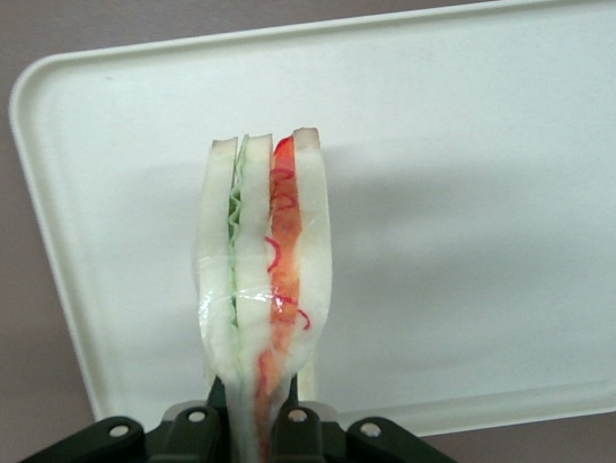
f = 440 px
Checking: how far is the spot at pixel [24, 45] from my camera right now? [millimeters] About 235 millimeters
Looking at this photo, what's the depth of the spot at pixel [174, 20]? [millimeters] About 237 millimeters
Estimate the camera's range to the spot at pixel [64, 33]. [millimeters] About 235 millimeters
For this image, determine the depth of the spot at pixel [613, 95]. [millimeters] About 263 millimeters
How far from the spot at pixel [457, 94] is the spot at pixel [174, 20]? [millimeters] About 164 millimeters
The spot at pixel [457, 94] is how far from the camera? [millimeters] About 256 millimeters
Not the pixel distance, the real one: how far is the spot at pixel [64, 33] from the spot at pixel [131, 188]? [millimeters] About 89 millimeters
